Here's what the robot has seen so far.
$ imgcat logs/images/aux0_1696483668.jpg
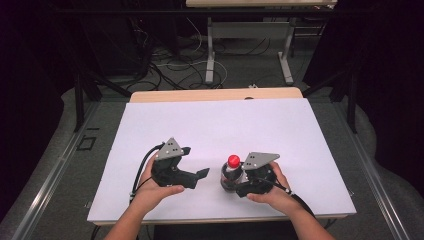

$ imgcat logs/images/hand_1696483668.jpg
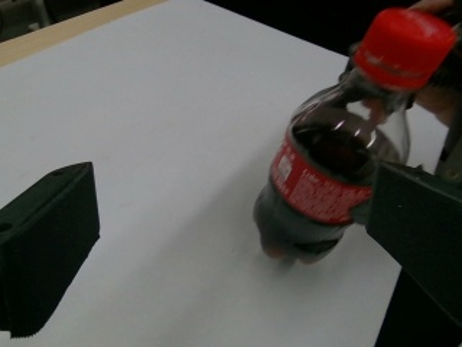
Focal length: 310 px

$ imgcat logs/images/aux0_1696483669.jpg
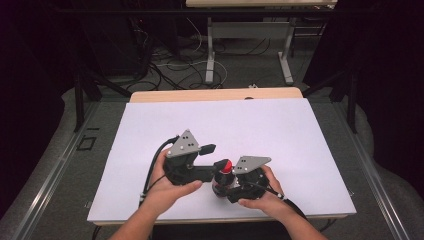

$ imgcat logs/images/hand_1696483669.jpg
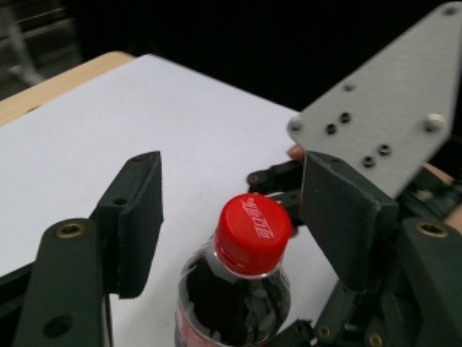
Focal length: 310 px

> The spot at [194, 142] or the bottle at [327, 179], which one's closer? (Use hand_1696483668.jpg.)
bottle at [327, 179]
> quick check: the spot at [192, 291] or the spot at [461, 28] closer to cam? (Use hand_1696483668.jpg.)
spot at [461, 28]
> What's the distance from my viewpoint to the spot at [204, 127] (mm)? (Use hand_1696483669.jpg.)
484
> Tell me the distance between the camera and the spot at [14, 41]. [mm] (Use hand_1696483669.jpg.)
1336
